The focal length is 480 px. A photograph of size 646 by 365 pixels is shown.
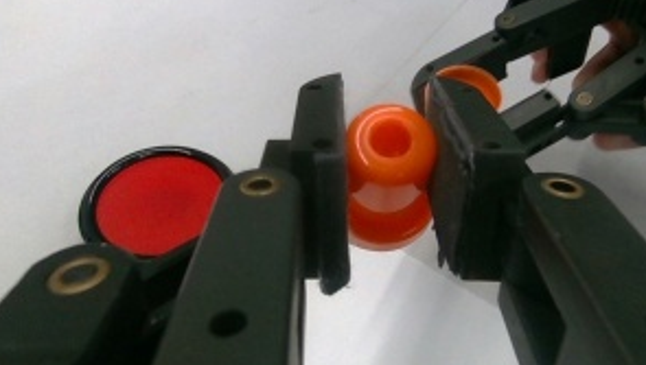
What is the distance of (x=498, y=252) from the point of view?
3.38 inches

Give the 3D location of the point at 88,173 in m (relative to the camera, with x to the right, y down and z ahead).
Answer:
(-0.113, -0.005, 0.238)

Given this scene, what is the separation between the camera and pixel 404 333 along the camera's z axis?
20.2 cm

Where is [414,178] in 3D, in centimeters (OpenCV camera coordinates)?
(2.0, -0.1, 10.0)

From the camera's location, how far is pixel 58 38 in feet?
0.990

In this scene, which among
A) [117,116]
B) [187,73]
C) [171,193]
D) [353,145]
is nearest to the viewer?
[353,145]

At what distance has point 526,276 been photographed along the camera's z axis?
0.253 ft

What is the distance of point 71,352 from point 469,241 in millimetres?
63

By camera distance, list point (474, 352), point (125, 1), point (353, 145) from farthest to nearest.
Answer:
point (125, 1) → point (474, 352) → point (353, 145)

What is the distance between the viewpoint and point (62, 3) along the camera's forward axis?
32.5cm

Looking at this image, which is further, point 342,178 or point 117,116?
point 117,116

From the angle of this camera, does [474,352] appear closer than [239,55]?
Yes

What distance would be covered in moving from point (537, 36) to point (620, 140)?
0.170 feet

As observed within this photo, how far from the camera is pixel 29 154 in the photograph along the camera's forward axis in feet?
0.794

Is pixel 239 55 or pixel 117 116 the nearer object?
pixel 117 116

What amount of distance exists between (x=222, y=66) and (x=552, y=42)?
0.196 metres

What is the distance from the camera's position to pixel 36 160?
24.0cm

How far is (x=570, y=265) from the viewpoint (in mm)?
59

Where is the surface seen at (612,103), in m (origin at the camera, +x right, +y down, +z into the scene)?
(0.096, -0.026, 0.151)

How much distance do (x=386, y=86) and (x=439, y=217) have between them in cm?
22.2

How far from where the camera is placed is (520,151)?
7.7 centimetres

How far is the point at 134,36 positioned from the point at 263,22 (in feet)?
0.282

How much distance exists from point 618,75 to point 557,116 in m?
0.023
